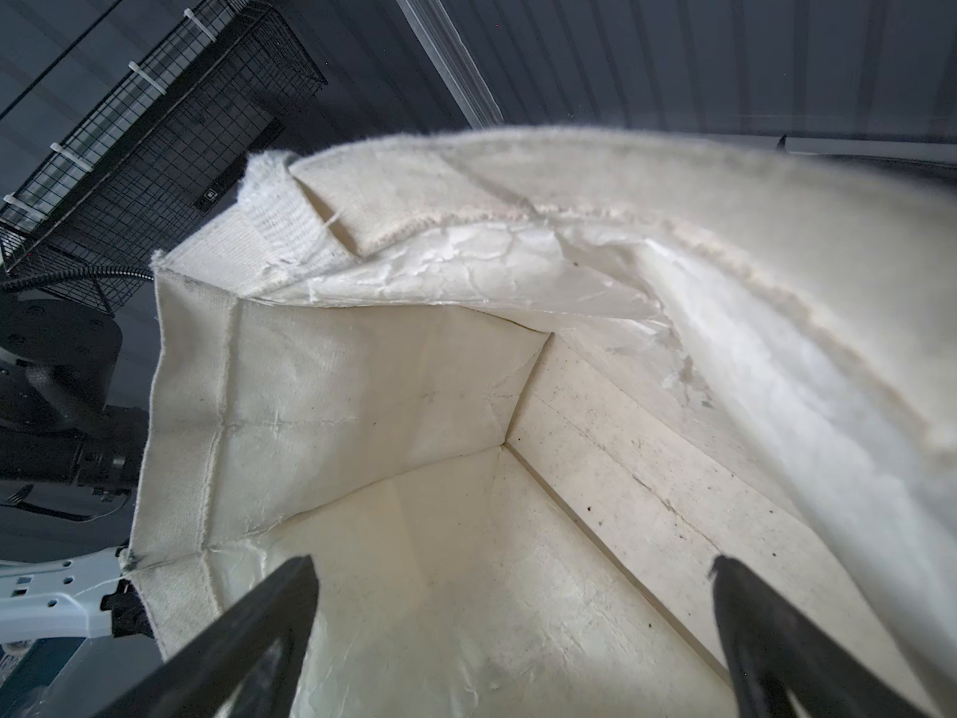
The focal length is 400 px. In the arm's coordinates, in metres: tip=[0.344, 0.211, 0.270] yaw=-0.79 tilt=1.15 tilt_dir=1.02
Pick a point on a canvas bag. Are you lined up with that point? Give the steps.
Canvas bag: at (397, 404)
Going straight down, the gripper lands at: (693, 641)
Gap right in the picture ≈ -0.141 m
Gap up in the picture ≈ 0.122 m
Picture right, in the arm's axes = (cos(yaw), sin(yaw)) = (cos(-0.79), sin(-0.79)) = (0.704, -0.710)
Picture up, in the arm's axes = (-sin(yaw), cos(yaw)) = (0.710, 0.704)
Move = gap right × picture right + gap up × picture up = -0.141 × (0.704, -0.710) + 0.122 × (0.710, 0.704) = (-0.013, 0.186) m
Target = tip + move = (0.344, 0.211) + (-0.013, 0.186) = (0.331, 0.397) m
Length of the move = √((-0.013)² + 0.186²) = 0.186 m
Lined up (within 0.02 m)? 0.186 ≥ 0.02, so no
